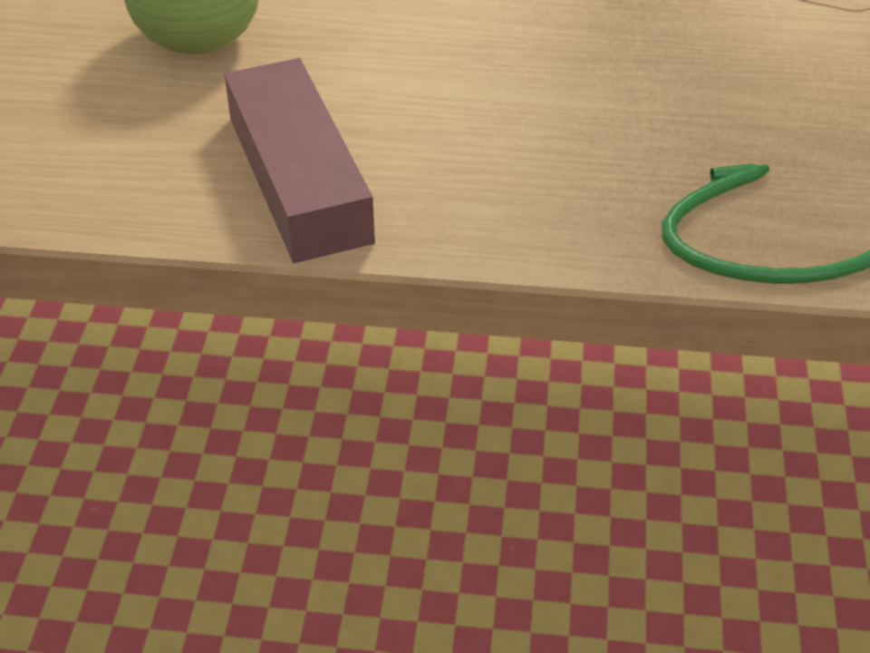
- quick q: the block at (300, 160) farther from cam than the spot at (857, 461)?
= No.
- quick q: the spot at (193, 17) farther from cam than the spot at (779, 282)?
= Yes.
- quick q: the spot at (179, 47) farther from cam than the spot at (839, 339)?
= Yes.
- i need the depth for the spot at (371, 308)
I need it in inches.
= 21
- Give me the range from the camera to the spot at (299, 77). I need it in inches.
= 23
- how far the block at (300, 160) from the spot at (857, 461)
I need it in inches.
= 35
